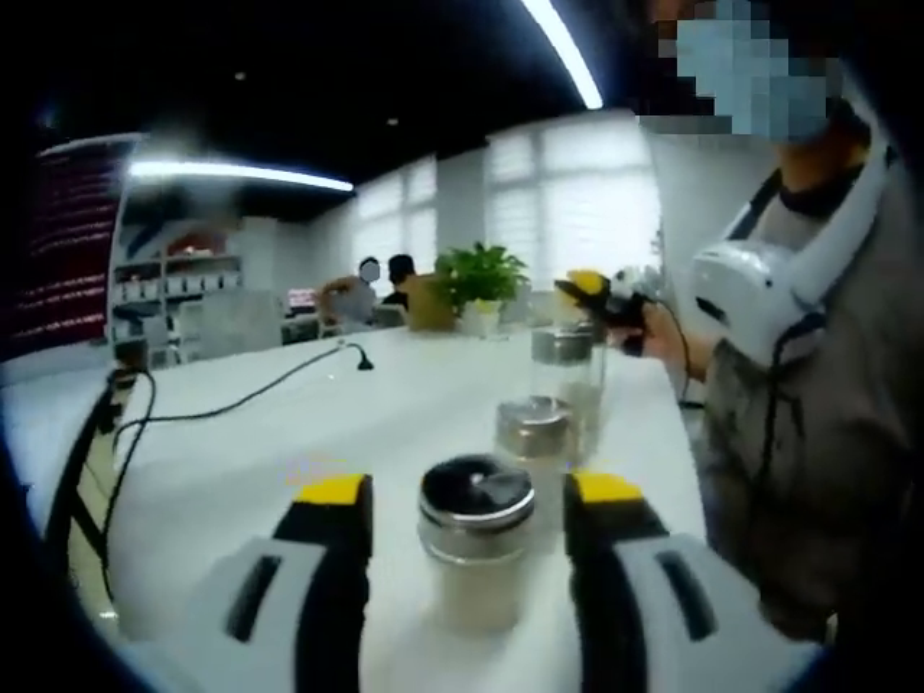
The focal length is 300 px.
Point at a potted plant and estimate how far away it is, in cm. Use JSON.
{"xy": [480, 277], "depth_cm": 114.0}
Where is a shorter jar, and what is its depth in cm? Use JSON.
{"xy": [477, 498], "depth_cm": 9.2}
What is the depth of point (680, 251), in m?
1.86
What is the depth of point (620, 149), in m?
2.05
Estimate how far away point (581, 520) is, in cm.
7.8
